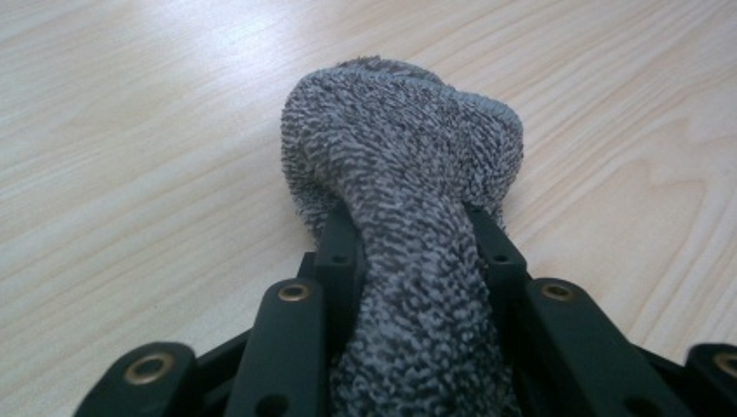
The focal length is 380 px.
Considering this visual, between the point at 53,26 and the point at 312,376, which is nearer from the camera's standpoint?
the point at 312,376

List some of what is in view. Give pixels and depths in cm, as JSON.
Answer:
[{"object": "grey terry cloth", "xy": [409, 174], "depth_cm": 8.5}]

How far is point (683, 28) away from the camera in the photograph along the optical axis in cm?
21.8

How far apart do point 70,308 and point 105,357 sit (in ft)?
0.07

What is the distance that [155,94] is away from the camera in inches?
6.53

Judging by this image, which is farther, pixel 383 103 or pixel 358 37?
pixel 358 37

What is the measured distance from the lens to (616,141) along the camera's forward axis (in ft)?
0.55

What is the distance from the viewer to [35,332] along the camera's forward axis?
0.11 m

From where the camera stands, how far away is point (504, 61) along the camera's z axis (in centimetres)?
19.3

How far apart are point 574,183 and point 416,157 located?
100 mm

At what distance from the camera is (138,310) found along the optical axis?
0.390 ft

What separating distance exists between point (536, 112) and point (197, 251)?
0.16m

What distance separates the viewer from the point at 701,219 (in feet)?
0.49

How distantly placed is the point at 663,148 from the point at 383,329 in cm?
17.2

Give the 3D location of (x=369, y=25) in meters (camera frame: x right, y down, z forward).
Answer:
(0.000, -0.098, 0.201)

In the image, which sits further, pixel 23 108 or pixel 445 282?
pixel 23 108

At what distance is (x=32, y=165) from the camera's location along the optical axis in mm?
143

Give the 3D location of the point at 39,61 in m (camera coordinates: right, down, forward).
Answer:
(-0.151, -0.067, 0.171)
